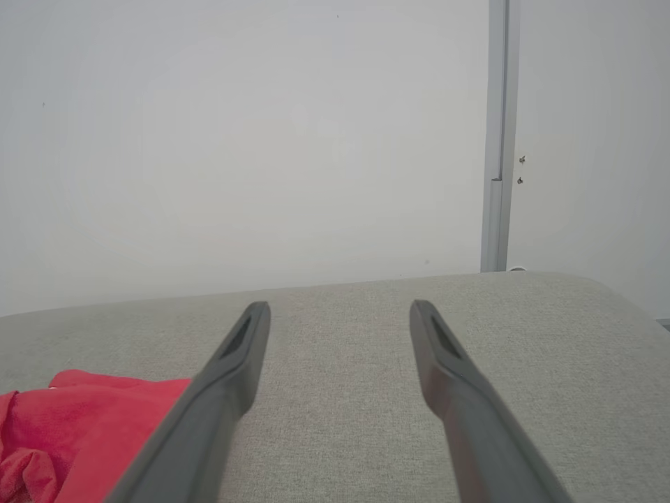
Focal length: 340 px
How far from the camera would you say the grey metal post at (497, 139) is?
around 631 mm

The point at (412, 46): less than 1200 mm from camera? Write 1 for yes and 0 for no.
1

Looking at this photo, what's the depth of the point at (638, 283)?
around 761 mm

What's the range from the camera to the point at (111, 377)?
around 323 mm

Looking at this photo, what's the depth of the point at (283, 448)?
around 262 mm

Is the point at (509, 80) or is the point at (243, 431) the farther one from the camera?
the point at (509, 80)

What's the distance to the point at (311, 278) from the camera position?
around 720 mm

